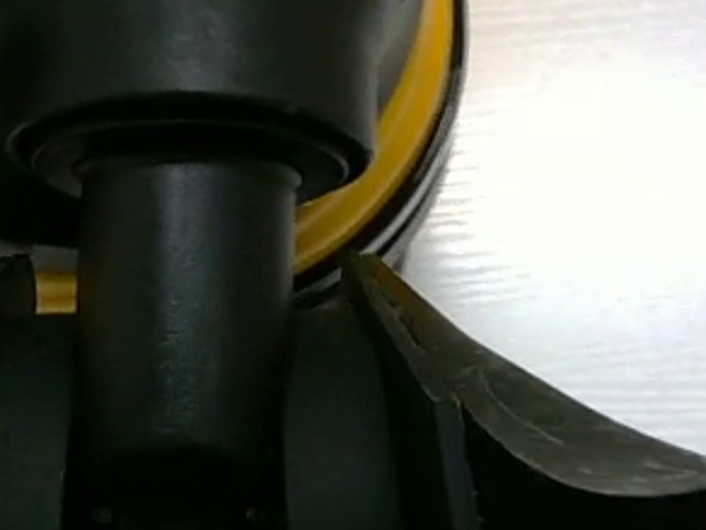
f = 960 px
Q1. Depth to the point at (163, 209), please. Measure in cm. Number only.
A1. 10.0

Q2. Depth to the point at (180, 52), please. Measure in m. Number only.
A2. 0.092

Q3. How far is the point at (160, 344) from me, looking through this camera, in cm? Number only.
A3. 9.9

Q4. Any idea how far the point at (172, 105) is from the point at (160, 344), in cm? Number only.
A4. 2.5

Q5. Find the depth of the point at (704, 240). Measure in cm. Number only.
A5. 30.7

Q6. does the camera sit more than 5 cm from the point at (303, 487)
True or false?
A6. true

